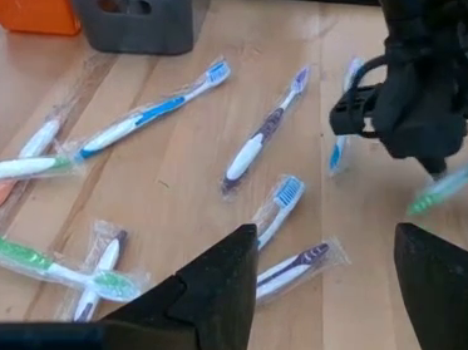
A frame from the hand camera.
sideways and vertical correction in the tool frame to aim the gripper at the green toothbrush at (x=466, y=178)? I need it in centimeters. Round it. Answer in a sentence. Move 14 cm to the right and 7 cm down.
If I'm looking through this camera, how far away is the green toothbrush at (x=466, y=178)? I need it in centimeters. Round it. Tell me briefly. Maybe 34 cm.
